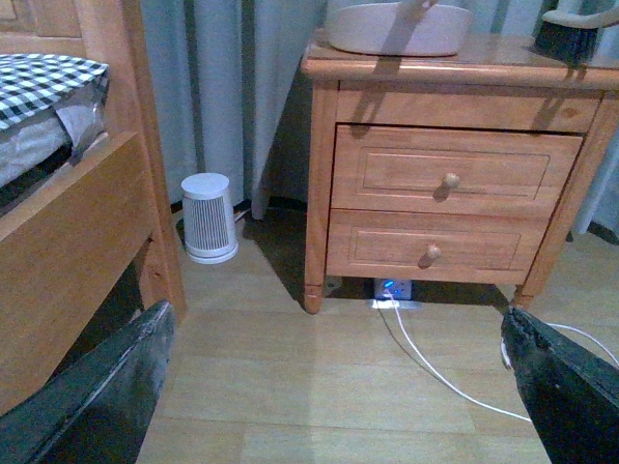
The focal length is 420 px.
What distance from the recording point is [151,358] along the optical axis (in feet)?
0.28

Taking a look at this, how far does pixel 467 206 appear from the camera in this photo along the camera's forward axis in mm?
701

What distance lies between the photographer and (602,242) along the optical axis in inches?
41.93

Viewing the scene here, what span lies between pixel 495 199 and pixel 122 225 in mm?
577

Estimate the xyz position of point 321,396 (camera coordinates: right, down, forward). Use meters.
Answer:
(0.021, 0.277, 0.696)

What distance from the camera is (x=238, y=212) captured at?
43.62 inches

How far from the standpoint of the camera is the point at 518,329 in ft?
0.31

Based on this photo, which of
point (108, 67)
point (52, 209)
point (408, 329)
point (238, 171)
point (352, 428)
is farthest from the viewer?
point (238, 171)

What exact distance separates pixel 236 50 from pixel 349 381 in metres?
0.72

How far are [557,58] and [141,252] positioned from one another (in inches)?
28.29

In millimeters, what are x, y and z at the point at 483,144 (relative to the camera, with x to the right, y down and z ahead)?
(271, -137, 648)

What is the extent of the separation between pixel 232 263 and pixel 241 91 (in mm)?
403

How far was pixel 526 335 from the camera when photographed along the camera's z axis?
9.2cm

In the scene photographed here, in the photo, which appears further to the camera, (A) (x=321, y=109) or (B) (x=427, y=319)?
(B) (x=427, y=319)

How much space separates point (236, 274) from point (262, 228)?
194 mm

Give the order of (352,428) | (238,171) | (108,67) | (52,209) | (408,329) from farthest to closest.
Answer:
1. (238,171)
2. (408,329)
3. (352,428)
4. (108,67)
5. (52,209)

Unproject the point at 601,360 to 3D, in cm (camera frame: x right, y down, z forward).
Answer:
(5.6, 2.5, 8.0)

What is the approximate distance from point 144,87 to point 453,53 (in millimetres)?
453

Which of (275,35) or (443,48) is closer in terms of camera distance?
(443,48)

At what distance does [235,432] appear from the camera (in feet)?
2.09

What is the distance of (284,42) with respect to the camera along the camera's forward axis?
2.924ft

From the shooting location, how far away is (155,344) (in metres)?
0.09

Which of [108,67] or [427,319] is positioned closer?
[108,67]
